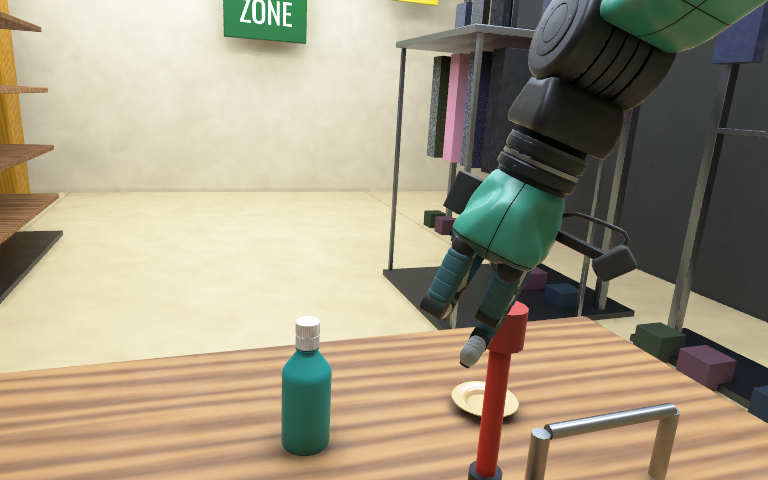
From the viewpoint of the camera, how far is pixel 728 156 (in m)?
3.824

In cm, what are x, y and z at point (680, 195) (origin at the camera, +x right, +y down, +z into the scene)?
(237.4, -35.6, 421.7)

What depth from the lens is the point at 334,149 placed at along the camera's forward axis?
742.8 cm

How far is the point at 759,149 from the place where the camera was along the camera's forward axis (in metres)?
3.610

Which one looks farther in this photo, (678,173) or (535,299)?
(678,173)

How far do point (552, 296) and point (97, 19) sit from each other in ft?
19.471

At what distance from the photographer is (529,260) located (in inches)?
14.25

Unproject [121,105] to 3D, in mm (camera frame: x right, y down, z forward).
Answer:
(-3206, -1643, 6432)

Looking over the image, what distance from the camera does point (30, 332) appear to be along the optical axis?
285.9 cm

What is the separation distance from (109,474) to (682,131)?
15.054 feet

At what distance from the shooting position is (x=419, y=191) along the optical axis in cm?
800.9

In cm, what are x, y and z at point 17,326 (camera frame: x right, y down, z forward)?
(-203.2, 48.0, 292.0)

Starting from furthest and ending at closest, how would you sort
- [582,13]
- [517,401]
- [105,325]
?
[105,325]
[517,401]
[582,13]

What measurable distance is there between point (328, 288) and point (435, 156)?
1.204 metres

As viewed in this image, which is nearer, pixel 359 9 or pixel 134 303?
pixel 134 303

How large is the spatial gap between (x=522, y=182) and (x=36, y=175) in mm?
7378

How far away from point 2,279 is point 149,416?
3.449 m

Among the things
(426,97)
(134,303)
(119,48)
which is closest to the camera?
(134,303)

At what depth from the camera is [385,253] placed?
184.93 inches

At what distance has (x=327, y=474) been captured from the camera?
0.692 meters

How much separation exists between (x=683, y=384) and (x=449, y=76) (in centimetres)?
279.1

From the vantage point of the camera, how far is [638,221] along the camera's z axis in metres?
4.631

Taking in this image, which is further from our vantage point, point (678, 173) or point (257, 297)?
point (678, 173)
